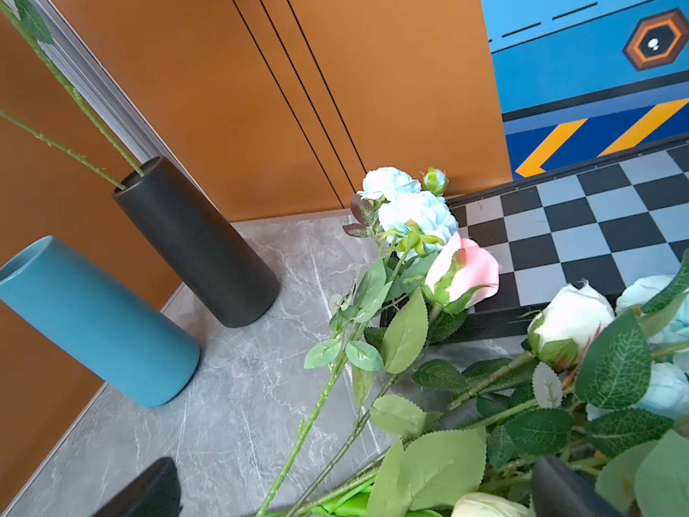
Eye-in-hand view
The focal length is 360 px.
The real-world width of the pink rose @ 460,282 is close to 5.0 centimetres.
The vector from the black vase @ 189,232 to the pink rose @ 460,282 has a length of 30.1 centimetres.
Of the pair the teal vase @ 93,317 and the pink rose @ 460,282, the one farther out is the teal vase.
